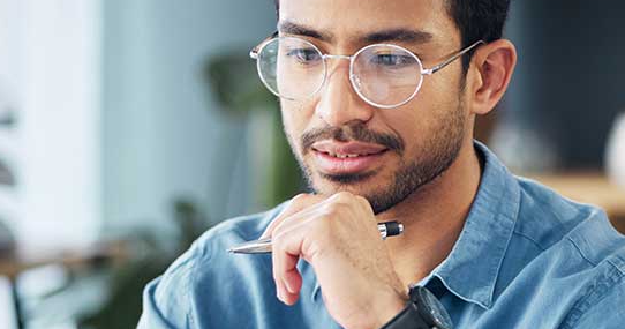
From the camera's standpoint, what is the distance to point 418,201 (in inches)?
62.0

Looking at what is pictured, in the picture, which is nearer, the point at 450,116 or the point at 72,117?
the point at 450,116

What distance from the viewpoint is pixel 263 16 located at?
3787 mm

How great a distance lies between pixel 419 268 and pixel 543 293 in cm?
14

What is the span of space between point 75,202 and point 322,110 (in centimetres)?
252

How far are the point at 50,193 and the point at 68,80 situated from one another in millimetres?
262

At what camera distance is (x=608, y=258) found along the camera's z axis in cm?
148

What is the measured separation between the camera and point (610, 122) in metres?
3.28

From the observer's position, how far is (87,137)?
3.96 m

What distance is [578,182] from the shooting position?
3038 millimetres

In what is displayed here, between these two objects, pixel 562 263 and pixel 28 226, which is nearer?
pixel 562 263

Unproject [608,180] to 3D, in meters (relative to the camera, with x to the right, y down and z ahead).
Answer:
(0.52, 0.03, 3.06)

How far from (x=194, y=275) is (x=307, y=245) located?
0.99 ft

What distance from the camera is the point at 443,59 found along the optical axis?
152 cm

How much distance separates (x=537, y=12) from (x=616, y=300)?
1.92 metres

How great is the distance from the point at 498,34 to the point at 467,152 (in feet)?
0.37

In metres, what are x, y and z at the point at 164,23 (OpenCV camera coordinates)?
(-0.34, -0.32, 3.91)

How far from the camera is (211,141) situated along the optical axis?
390cm

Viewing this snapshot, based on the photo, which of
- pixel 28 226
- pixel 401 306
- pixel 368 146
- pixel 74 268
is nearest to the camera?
pixel 401 306

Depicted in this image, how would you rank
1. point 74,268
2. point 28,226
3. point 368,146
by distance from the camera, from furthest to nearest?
point 28,226
point 74,268
point 368,146

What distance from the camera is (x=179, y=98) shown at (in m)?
3.93

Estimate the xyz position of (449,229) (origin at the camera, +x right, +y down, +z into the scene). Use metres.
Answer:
(0.13, 0.06, 1.58)
